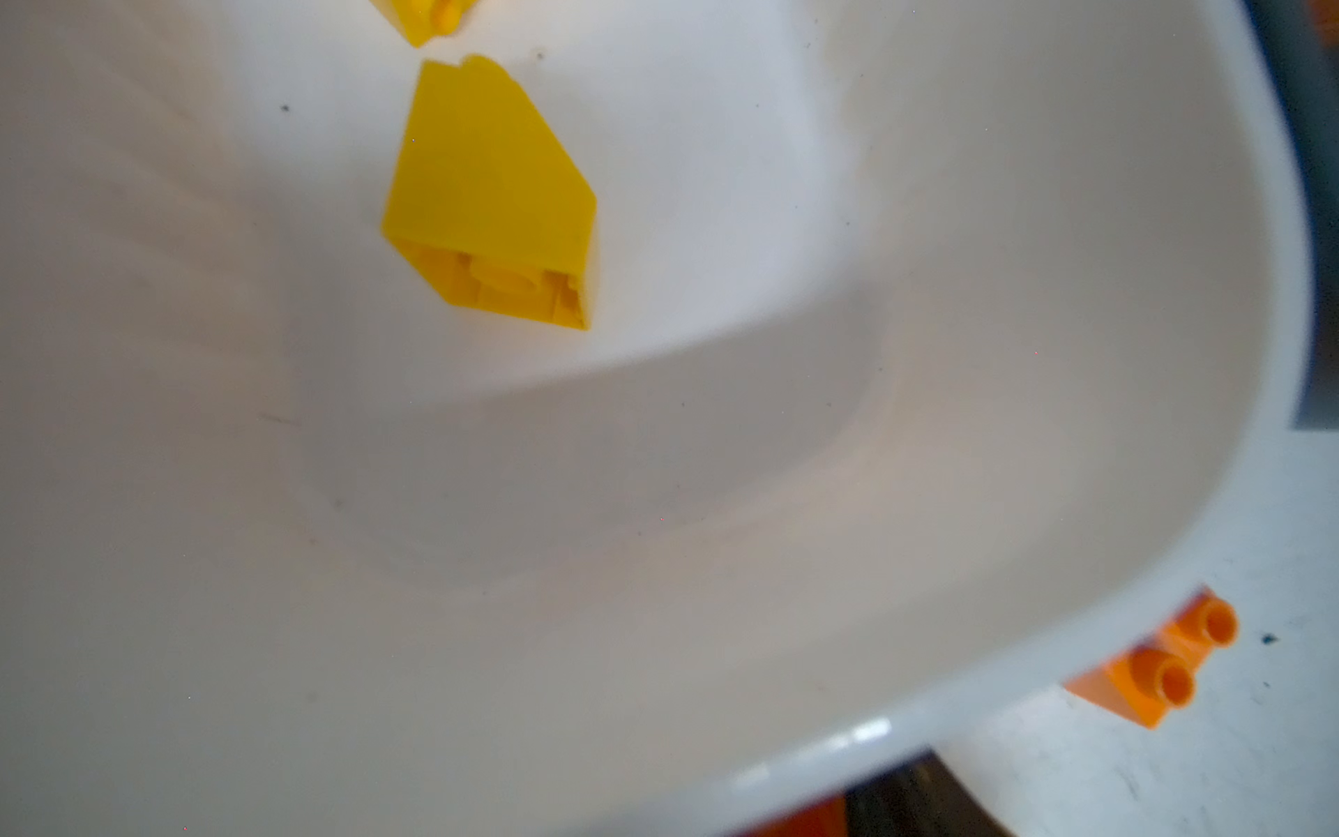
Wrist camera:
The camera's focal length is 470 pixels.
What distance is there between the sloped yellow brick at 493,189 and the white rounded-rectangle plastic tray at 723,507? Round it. 7 centimetres
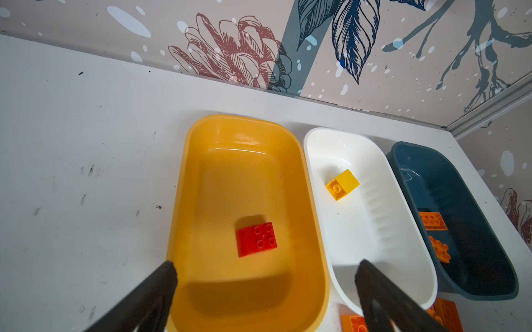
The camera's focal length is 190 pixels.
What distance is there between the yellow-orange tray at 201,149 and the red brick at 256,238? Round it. 15 centimetres
